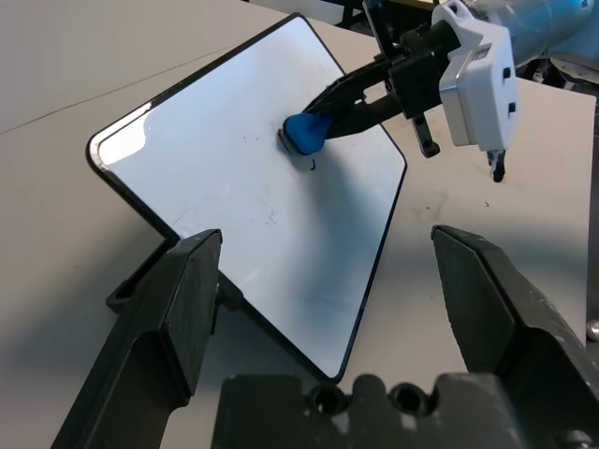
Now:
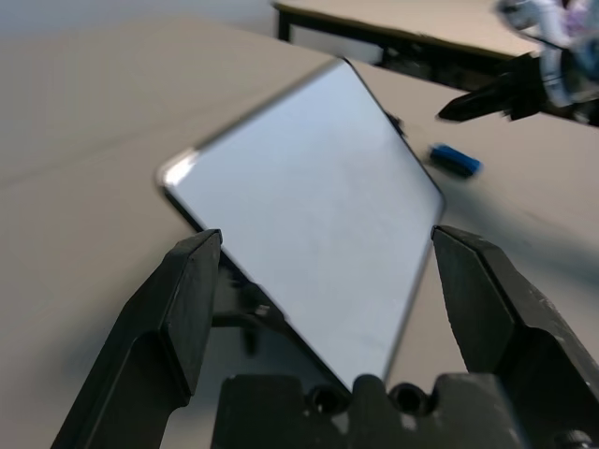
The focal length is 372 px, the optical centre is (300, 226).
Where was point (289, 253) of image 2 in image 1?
[245, 227]
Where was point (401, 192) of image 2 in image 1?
[363, 156]
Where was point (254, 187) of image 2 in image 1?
[202, 157]
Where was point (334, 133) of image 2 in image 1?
[290, 95]
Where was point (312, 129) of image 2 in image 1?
[265, 91]
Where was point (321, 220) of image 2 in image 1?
[278, 189]
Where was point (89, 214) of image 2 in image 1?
[26, 192]
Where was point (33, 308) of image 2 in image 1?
out of view
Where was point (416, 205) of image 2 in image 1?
[378, 169]
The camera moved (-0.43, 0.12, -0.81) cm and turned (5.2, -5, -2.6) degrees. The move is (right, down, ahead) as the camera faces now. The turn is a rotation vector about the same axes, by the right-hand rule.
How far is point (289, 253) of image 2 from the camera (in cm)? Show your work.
Same point in image 1: (245, 227)
Lens distortion: small
Corrected for the turn = (245, 227) rotated by (-5.2, 5, 2.6) degrees = (277, 259)
Parallax in x = 277 - 289 = -12 px
Pixels from centre = 277 - 300 = -23 px
Depth = (focal length * move right - pixels from centre * move ahead) / parallax = (372 * (-0.43) - (-23) * (-0.81)) / (-12) = (-159.96 - 18.63) / (-12) = -178.59 / (-12) = 14.9 cm
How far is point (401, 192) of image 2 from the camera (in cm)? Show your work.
Same point in image 1: (363, 156)
Lens distortion: small
Corrected for the turn = (363, 156) rotated by (-5.2, 5, 2.6) degrees = (398, 193)
Parallax in x = 398 - 401 = -3 px, too small to triangulate
Depth ~ 22.4 cm
